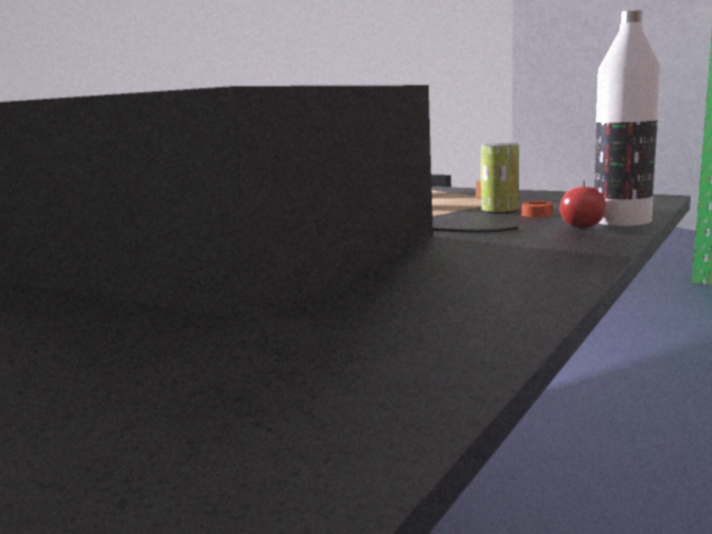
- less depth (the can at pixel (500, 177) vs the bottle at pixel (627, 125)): the bottle
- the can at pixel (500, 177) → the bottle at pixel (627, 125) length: 9.1 in
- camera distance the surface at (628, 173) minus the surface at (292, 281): 10.4 in
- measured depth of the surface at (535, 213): 41.0 in
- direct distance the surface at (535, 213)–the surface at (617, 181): 6.0 in
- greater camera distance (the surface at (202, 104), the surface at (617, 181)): the surface at (617, 181)
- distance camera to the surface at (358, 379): 18.6 in
